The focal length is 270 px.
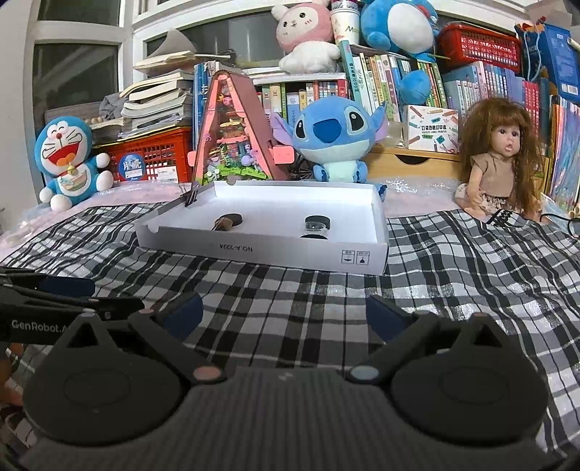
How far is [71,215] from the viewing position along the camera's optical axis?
47.6 cm

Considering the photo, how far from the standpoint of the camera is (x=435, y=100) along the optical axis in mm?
499

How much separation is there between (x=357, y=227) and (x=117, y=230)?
1.153 ft

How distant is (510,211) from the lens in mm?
356

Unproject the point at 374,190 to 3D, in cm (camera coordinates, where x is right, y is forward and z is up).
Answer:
(14.3, 42.2, 6.5)

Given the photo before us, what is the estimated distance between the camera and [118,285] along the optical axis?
0.806ft

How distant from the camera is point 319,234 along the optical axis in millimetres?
337

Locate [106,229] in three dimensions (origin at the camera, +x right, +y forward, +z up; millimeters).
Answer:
(-294, 372, 2)

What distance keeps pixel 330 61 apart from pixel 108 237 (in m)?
0.585

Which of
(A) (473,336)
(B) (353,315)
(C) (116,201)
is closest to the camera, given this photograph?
(A) (473,336)

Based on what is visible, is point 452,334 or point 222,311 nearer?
point 452,334

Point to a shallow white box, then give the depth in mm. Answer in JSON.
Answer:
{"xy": [261, 249], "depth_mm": 271}

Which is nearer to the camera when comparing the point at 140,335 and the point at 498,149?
the point at 140,335

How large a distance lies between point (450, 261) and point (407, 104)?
1.311ft

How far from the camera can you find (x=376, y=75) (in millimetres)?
515

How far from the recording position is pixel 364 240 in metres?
0.322

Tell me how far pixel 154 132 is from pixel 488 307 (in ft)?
2.282

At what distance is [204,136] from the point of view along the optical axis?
0.473 meters
